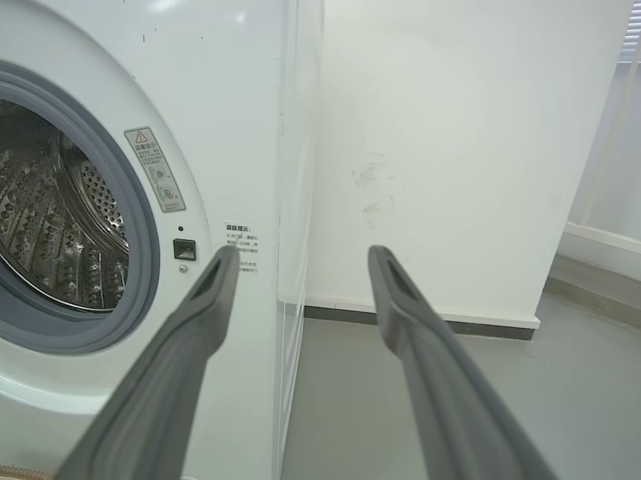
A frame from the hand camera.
The spot at (590,246) appears at a camera distance of 142.2 centimetres.
The distance between the lens and the spot at (449,127) is 83.2 centimetres.
Going straight from the spot at (218,451) to the spot at (226,88) covers 43.2 centimetres.
Comparing how far the spot at (412,144) and the spot at (226,88) are from the camera, the farther is the spot at (412,144).
